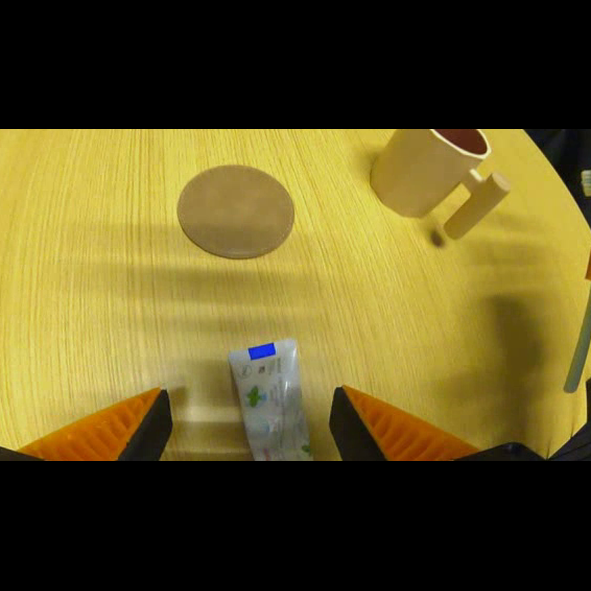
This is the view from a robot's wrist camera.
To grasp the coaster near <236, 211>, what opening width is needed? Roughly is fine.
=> approx. 0.09 m
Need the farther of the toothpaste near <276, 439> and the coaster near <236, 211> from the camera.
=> the coaster
